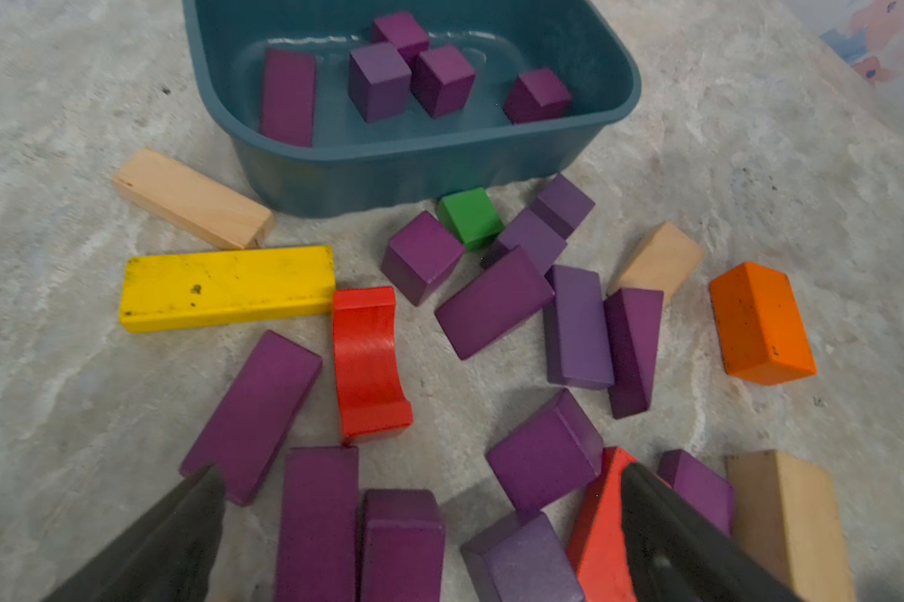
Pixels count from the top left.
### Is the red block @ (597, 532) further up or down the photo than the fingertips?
The red block @ (597, 532) is further down in the photo.

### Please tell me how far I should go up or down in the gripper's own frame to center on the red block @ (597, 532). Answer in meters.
It's 0.090 m down in the gripper's frame.

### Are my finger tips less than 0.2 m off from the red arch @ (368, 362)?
Yes.

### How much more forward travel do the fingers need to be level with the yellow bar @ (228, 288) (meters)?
Estimated 0.095 m.

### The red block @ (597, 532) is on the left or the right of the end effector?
Right, I think.

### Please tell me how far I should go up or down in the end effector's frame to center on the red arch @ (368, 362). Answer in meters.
It's 0.041 m down.

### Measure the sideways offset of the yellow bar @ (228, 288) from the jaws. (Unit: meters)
For the yellow bar @ (228, 288): 0.088 m left.

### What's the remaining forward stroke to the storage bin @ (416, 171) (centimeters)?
I'd say 13.5 cm.

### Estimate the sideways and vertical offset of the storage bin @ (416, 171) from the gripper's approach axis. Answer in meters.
Move 0.004 m left and 0.026 m up.

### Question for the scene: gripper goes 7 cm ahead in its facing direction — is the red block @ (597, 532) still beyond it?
No.

